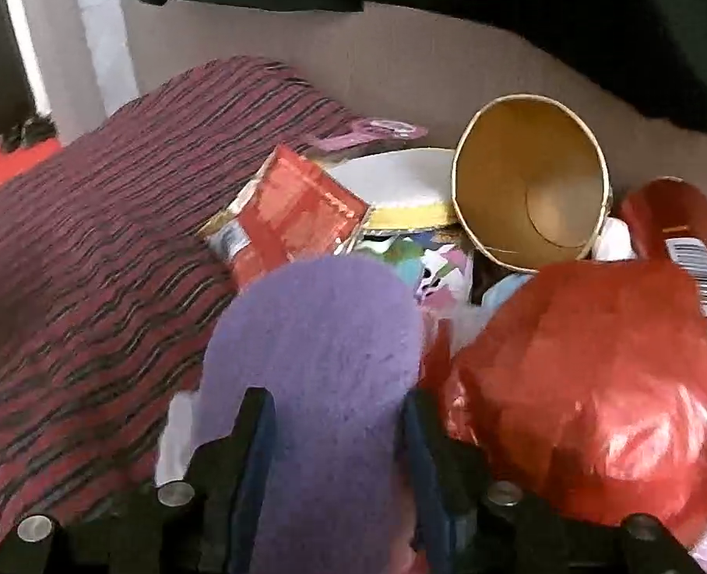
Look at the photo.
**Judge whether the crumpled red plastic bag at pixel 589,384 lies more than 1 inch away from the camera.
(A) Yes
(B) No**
A

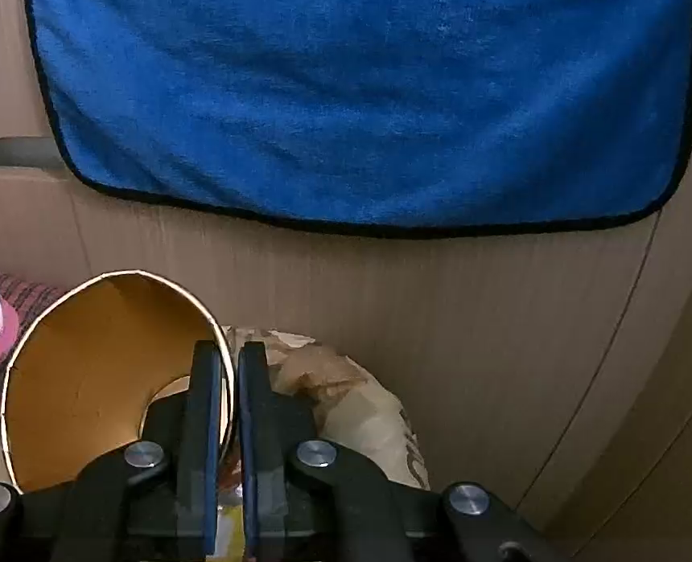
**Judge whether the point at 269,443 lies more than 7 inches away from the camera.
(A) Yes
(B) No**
B

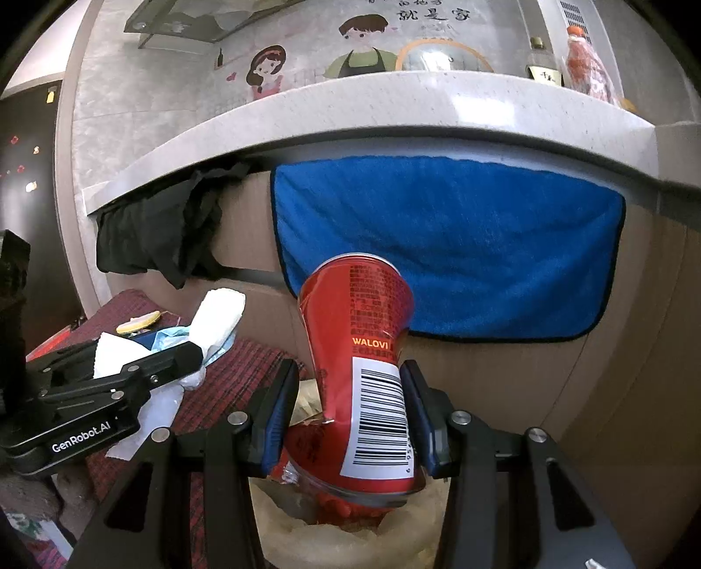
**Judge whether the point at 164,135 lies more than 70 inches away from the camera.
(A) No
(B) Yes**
A

